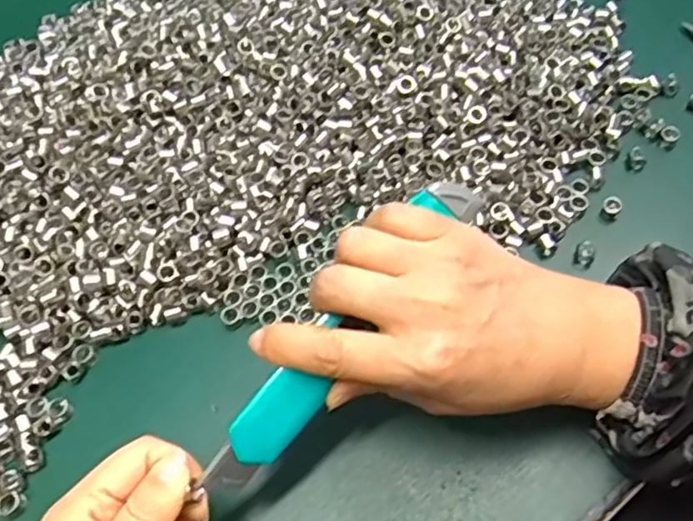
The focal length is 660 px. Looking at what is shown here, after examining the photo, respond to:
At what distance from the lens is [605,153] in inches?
14.87

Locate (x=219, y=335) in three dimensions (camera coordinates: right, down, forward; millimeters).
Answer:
(-67, 40, 358)

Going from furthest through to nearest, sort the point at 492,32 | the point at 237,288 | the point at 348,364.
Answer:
the point at 492,32 > the point at 237,288 > the point at 348,364

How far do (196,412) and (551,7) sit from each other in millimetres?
340

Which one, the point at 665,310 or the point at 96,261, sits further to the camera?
the point at 96,261

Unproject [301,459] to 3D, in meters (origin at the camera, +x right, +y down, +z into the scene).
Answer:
(-0.021, 0.095, 0.321)

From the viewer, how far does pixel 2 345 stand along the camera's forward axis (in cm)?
36.2

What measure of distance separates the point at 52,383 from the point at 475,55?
0.987 ft

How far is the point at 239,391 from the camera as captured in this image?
1.117 feet

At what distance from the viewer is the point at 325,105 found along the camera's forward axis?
400 mm

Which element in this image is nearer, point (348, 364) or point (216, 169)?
point (348, 364)

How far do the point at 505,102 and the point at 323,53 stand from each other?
11.9 cm

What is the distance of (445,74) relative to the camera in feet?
1.294

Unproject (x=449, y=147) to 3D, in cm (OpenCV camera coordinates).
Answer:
(5.9, -6.5, 37.8)

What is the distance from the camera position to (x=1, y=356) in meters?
0.360

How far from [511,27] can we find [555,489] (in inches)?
11.27

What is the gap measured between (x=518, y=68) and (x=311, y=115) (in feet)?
0.430

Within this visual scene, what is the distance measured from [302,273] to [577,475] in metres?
0.170

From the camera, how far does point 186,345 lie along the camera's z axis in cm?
35.9

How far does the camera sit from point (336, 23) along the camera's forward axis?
43.5cm

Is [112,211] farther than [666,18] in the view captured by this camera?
No

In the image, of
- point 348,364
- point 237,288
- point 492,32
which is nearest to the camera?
point 348,364

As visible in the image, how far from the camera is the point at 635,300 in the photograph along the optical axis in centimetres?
28.1
